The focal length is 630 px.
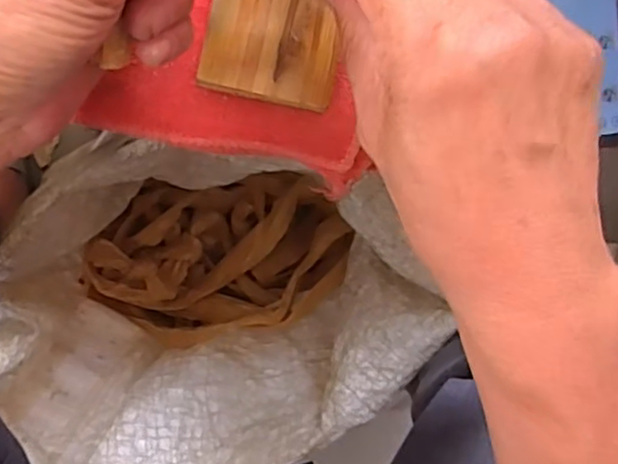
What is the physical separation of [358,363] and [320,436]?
0.058 m

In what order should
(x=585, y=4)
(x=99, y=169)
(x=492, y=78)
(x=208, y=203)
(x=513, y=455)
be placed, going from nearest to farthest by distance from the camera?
(x=492, y=78) → (x=513, y=455) → (x=585, y=4) → (x=99, y=169) → (x=208, y=203)

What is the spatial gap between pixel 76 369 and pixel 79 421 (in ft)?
0.134

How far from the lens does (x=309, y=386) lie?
0.529 metres

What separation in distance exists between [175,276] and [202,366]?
4.04 inches

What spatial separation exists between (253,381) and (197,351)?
0.053 metres

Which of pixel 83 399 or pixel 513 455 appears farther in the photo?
pixel 83 399

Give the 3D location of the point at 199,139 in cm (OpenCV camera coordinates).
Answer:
(-5.2, -4.4, 29.6)

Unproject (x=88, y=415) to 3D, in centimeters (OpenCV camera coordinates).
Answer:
(-17.1, 14.2, 49.5)

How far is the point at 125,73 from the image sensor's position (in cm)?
27.6

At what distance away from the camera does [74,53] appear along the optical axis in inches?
7.47

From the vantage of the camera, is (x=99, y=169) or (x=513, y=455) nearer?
(x=513, y=455)

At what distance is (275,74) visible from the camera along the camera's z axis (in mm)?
273

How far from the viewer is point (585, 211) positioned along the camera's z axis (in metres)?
0.200

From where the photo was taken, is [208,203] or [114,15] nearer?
[114,15]

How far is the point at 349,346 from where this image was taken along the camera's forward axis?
471mm

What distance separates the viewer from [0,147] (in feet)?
0.684

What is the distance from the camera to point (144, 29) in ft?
0.711

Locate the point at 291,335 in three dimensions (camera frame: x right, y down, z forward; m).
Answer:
(-0.016, 0.090, 0.561)

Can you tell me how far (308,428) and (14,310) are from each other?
0.224m

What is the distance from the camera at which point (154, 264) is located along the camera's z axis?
570 millimetres

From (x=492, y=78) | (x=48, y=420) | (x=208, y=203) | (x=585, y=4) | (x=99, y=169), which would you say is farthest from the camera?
(x=208, y=203)

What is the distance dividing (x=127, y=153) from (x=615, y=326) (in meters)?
0.317
